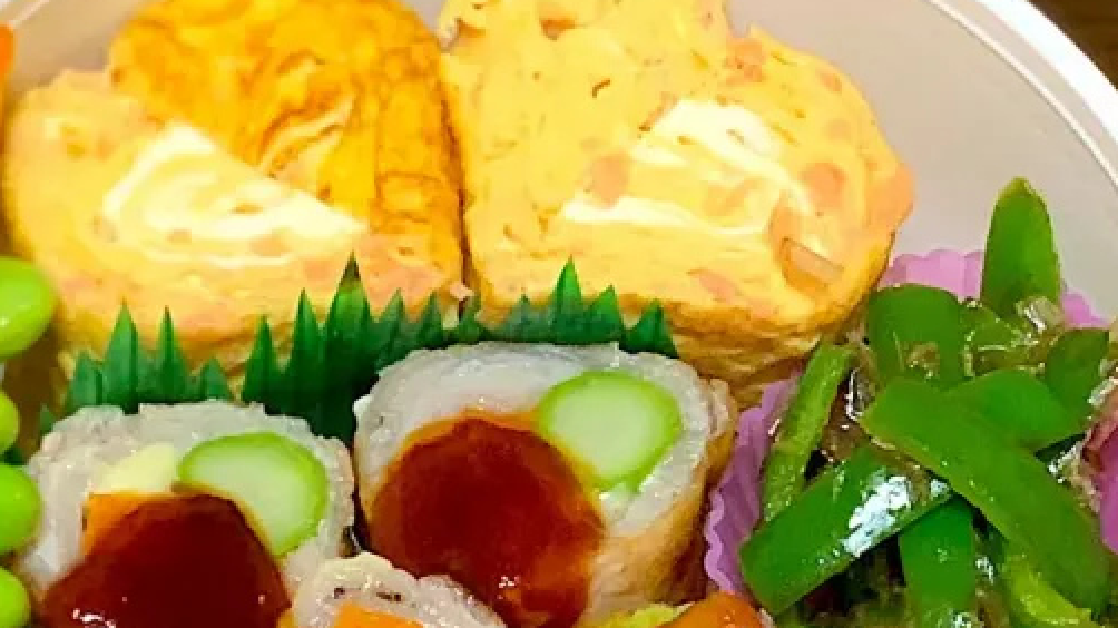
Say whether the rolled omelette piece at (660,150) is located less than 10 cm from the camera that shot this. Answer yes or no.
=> No.
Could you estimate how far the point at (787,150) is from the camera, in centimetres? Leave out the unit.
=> 32.3
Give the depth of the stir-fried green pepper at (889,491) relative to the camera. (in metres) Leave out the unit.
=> 0.306
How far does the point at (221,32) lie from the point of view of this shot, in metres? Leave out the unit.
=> 0.331
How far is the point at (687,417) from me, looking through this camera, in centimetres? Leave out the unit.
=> 31.5
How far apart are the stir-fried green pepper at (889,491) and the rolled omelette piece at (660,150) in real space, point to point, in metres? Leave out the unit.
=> 0.041
